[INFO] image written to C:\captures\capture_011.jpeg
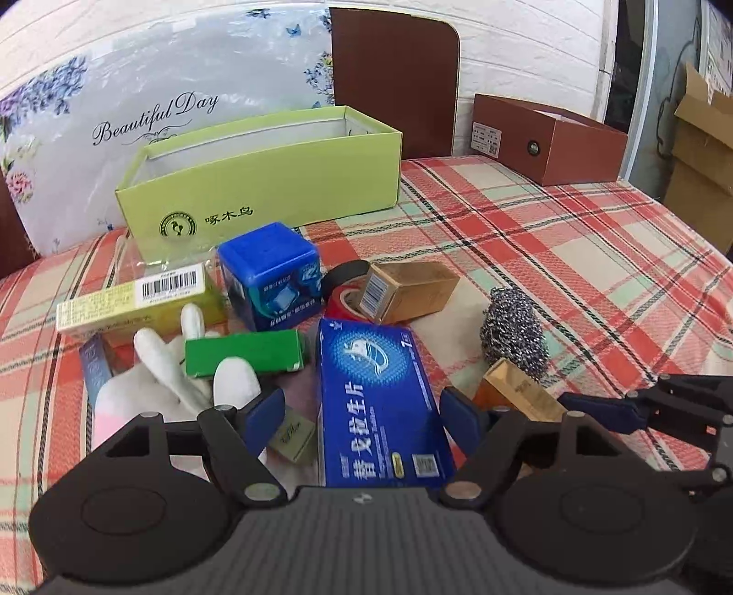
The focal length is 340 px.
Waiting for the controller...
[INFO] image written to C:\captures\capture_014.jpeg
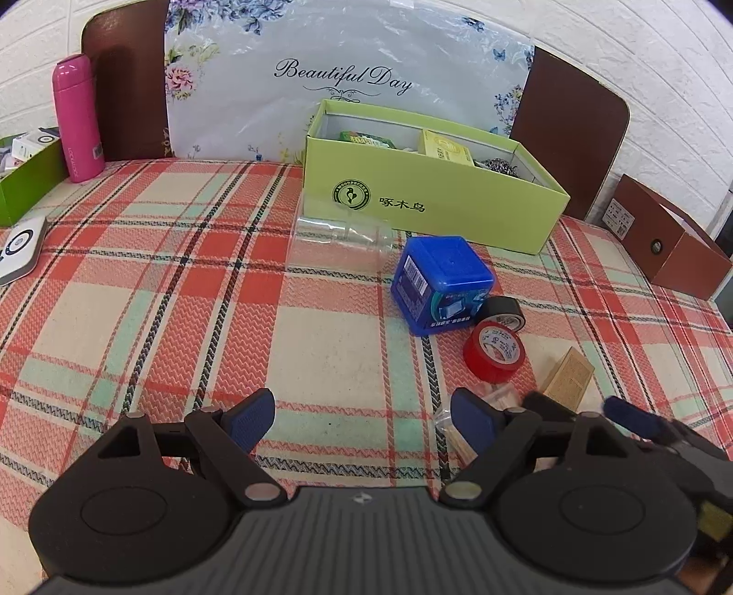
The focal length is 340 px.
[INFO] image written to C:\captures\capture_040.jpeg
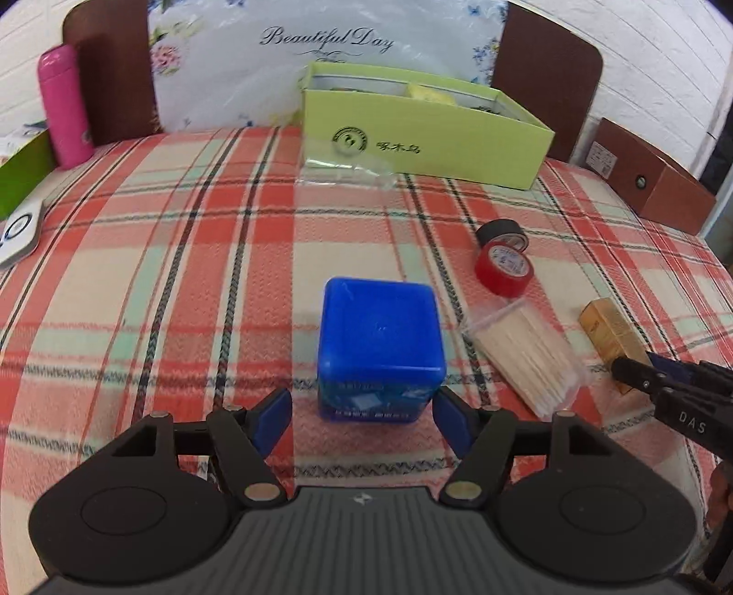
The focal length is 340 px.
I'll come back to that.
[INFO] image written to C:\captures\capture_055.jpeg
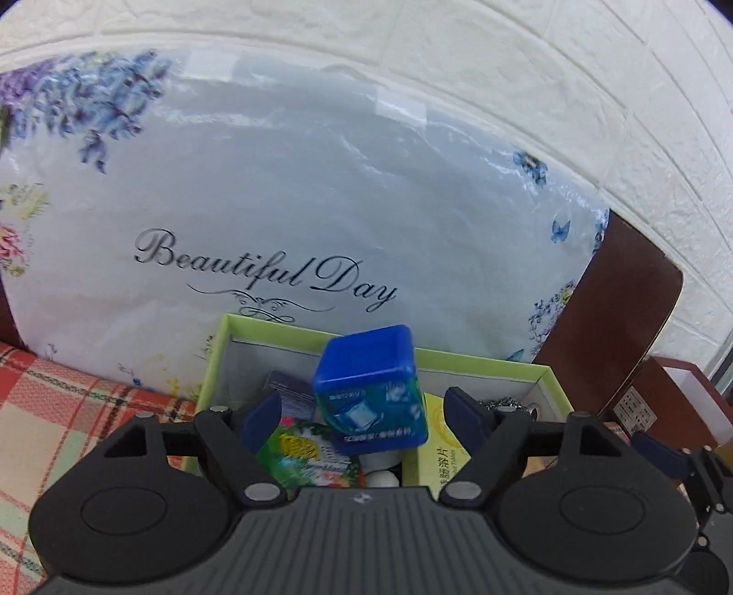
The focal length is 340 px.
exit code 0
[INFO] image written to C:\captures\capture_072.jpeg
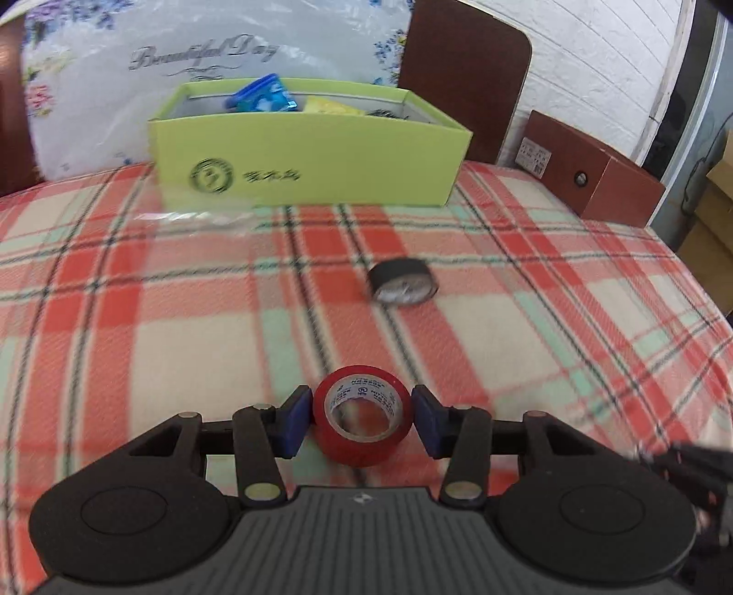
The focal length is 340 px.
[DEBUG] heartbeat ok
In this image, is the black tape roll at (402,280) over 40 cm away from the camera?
no
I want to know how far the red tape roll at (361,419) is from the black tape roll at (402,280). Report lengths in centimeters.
9.5
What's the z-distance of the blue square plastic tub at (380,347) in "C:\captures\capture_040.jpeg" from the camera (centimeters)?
13.8
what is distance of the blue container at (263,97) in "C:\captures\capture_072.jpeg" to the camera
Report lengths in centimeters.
28.0
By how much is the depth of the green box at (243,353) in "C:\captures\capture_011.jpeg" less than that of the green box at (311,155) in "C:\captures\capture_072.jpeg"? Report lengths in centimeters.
9.9
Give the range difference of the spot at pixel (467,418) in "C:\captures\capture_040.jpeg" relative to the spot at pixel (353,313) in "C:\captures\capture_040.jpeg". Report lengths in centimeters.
-3.9
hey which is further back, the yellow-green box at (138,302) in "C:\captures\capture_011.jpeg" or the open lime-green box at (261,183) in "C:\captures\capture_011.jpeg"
open lime-green box
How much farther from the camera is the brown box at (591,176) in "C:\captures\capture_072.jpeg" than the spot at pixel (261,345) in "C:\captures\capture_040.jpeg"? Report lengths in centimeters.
18.3
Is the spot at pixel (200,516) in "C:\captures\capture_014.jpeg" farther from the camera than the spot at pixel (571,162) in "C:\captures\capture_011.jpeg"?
no
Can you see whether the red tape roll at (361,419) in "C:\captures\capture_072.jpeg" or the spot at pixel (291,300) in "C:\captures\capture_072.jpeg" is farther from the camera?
spot at pixel (291,300) in "C:\captures\capture_072.jpeg"
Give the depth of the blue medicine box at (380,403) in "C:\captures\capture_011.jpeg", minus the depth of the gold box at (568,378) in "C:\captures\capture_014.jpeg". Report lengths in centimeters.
-8.0
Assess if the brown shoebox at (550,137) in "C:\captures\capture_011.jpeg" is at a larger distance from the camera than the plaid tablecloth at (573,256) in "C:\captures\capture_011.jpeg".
yes
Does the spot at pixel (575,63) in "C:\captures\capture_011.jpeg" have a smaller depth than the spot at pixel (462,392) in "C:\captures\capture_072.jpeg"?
no
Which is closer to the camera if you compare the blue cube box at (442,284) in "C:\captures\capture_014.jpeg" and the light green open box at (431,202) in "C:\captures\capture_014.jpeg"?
blue cube box
